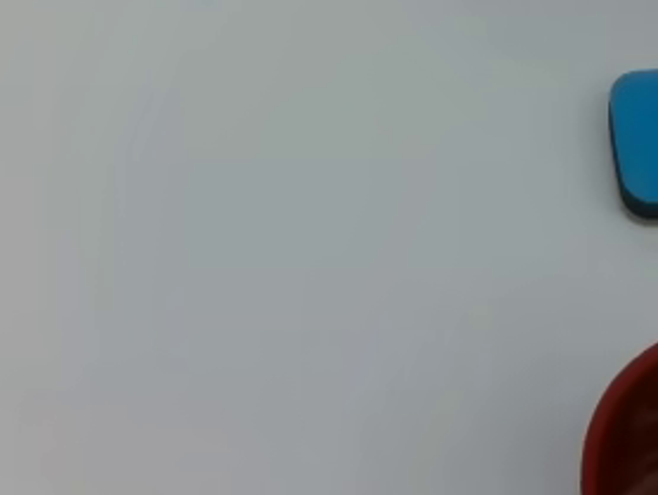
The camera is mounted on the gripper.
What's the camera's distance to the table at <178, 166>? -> Close to 48.5 cm.
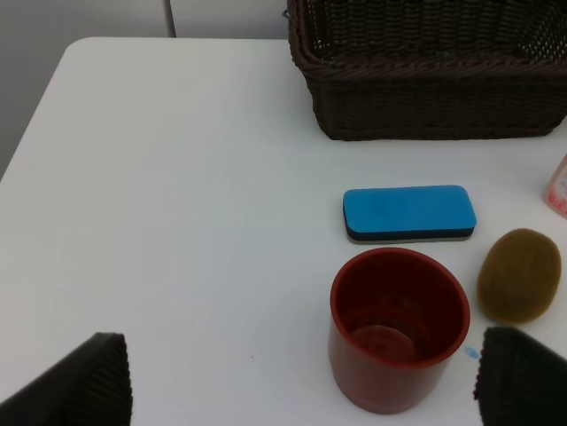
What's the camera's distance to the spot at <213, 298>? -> Close to 44.0 cm.
